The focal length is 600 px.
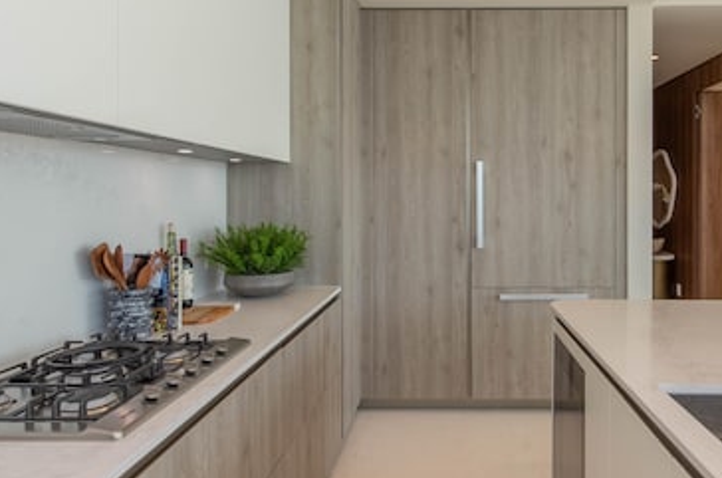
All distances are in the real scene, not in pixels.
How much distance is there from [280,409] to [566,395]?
1.01 meters

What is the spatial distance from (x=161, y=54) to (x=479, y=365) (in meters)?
2.77

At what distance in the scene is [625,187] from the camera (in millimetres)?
3581

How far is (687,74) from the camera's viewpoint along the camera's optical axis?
18.0ft

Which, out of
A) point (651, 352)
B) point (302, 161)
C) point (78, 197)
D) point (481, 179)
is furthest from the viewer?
point (481, 179)

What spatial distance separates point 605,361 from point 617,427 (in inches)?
6.6

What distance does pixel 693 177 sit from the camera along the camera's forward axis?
5282mm

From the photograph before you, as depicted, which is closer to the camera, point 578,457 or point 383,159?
point 578,457

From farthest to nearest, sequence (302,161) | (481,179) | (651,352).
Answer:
(481,179) > (302,161) > (651,352)

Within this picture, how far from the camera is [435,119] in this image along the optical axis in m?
3.73

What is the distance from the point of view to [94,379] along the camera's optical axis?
57.4 inches

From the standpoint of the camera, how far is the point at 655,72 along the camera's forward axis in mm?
5743

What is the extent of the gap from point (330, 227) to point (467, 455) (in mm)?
1397

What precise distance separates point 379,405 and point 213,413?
102 inches

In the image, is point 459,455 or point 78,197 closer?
point 78,197

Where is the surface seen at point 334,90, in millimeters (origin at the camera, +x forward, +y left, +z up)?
(3079, 125, 769)

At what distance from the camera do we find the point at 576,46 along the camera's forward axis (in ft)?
11.7

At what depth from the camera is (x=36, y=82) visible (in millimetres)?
1200

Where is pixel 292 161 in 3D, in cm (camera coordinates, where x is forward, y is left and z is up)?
(313, 34, 40)

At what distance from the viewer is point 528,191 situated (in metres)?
3.68

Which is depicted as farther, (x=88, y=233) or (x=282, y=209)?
(x=282, y=209)

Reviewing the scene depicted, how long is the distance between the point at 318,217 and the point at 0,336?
5.54 feet

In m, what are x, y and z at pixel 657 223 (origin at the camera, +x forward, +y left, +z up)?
(5.91, -3.11, 0.16)
